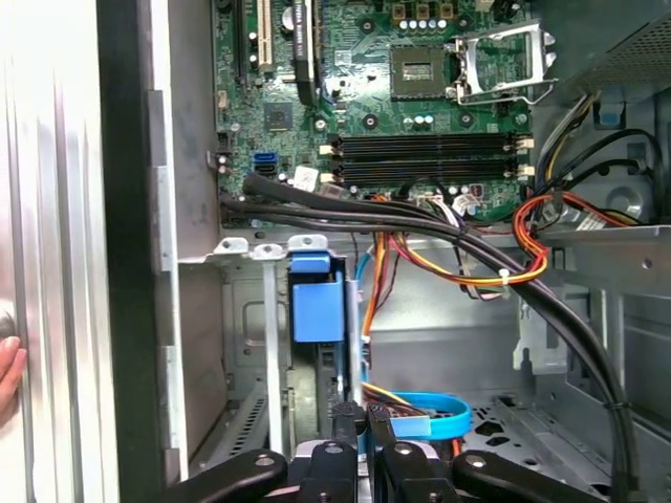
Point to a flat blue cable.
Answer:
[435,423]

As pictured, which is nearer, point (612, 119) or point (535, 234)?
point (535, 234)

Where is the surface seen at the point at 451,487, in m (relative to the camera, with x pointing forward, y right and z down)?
(0.090, 0.025, 0.050)

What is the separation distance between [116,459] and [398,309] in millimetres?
228

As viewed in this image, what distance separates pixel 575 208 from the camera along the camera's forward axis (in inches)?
11.62

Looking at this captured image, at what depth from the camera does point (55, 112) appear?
0.340m

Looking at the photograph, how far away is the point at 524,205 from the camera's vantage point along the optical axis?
0.968 ft

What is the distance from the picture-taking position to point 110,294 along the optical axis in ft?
0.551

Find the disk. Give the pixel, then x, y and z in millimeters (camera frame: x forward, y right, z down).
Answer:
[318, 304], at (184, -8, 21)

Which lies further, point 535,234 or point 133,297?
point 535,234

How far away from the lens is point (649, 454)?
8.20 inches

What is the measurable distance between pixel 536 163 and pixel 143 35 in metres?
0.287

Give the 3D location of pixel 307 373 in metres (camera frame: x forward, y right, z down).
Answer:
(0.191, -0.013, 0.054)

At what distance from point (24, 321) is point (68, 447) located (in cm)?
11.4

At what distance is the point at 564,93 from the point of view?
30.9cm

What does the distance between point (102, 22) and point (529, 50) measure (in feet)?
0.937

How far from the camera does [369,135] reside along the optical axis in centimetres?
32.2

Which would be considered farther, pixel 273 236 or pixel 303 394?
pixel 273 236

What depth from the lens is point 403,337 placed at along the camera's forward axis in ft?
1.125
